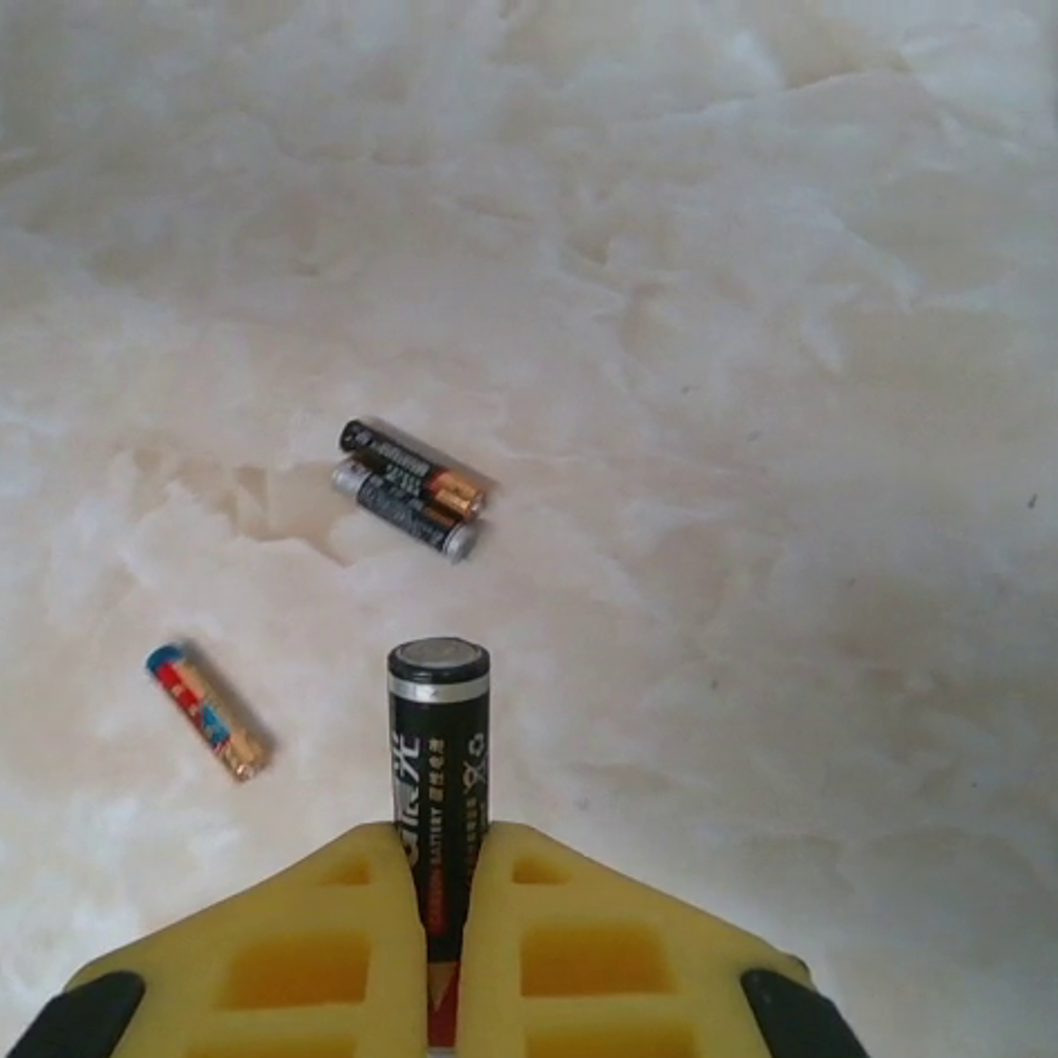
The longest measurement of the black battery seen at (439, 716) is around 3.7 cm.
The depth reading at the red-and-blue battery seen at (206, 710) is 22.3 cm.
